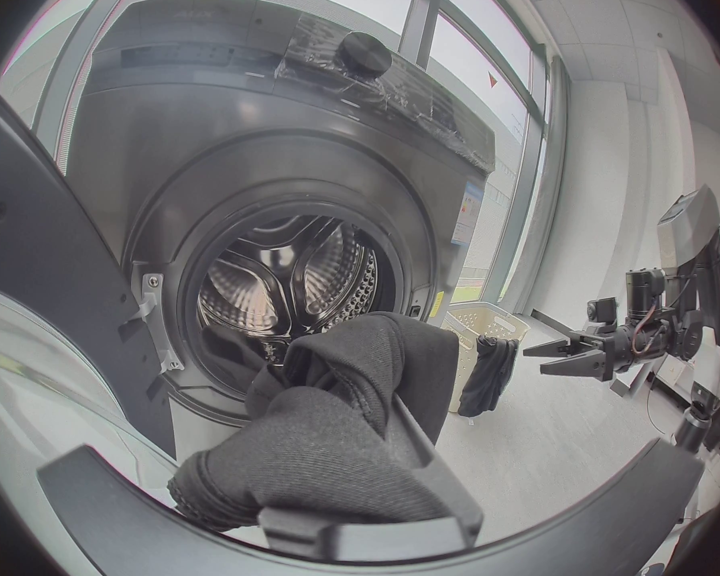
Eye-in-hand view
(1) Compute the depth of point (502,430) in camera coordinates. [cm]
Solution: I'd say 61.1 centimeters.
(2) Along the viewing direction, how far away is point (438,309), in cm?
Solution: 40.3 centimeters.
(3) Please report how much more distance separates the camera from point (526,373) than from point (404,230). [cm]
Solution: It's 66.6 centimeters deeper.
